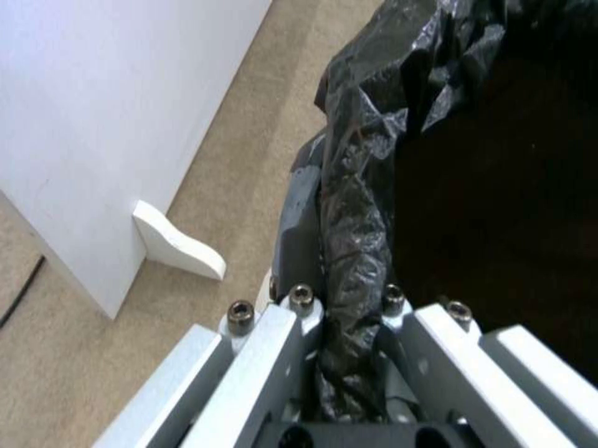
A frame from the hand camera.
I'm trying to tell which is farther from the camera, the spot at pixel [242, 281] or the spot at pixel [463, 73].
The spot at pixel [242, 281] is the farther one.
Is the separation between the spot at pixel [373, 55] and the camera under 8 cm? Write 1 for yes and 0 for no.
0
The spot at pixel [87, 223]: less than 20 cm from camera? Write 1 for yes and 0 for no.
0
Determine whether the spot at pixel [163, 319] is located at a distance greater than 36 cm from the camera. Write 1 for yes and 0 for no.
1
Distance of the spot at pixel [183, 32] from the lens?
Somewhere near 51.2 cm.
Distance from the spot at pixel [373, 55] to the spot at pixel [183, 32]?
Around 49.7 cm.
